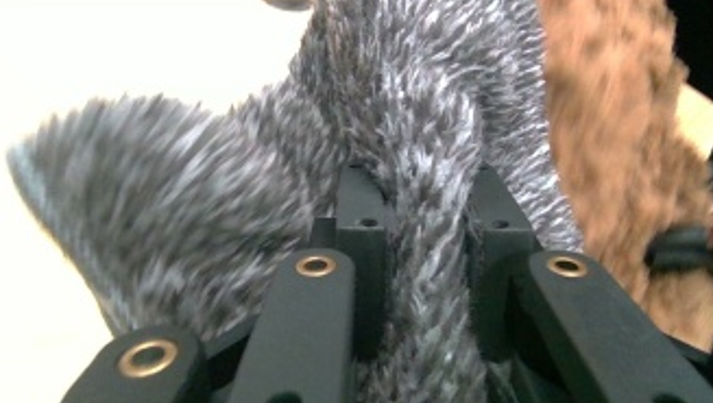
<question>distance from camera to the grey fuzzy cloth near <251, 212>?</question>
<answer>Looks like 9.7 centimeters.</answer>
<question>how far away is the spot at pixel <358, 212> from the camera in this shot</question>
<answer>Close to 8.6 centimeters.</answer>
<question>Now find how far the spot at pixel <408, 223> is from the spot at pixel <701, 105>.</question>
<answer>I get 42.4 centimeters.</answer>
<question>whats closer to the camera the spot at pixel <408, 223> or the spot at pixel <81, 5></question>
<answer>the spot at pixel <408, 223></answer>
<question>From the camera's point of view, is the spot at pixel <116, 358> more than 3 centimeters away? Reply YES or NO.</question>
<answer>YES</answer>
